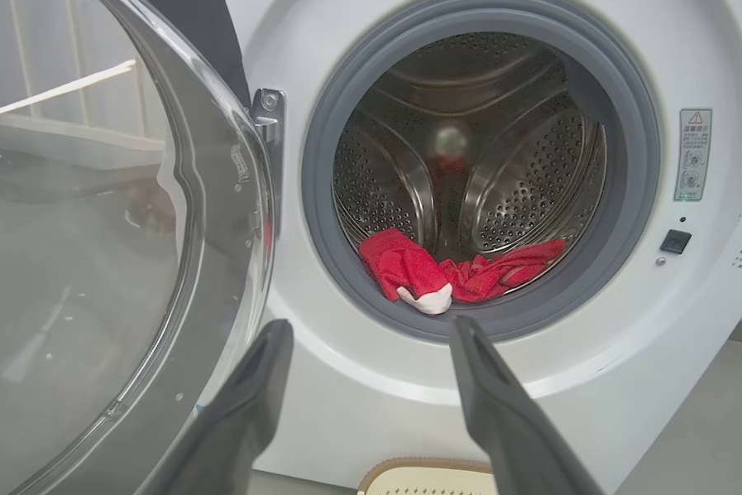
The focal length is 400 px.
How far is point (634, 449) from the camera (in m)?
0.494
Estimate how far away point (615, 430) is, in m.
0.482
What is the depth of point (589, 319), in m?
0.440
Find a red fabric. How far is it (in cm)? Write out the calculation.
Location: (400, 263)
Endpoints: (366, 263), (539, 273)
Span in the image = √((539 - 366)² + (273 - 263)²) = 173 px
True span ≈ 21.7 cm
Depth = focal length · true span / span in the image = 400 · 21.7 / 173 = 50.2 cm
